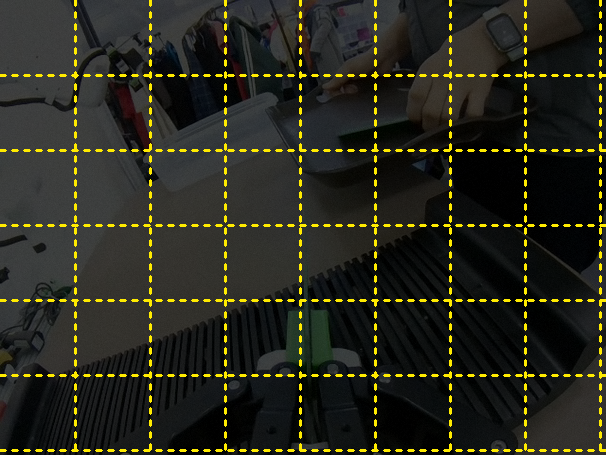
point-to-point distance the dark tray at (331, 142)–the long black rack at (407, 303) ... 10 inches
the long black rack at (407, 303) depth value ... 9 inches
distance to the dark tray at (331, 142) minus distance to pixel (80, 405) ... 8 inches
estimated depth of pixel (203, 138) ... 27 inches
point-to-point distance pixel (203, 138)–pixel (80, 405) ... 22 inches
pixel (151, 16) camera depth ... 162 inches
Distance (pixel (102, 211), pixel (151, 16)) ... 164 inches
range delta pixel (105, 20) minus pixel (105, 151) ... 57 inches
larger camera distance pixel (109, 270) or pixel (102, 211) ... Pixel (102, 211)
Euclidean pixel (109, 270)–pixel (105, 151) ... 62 inches
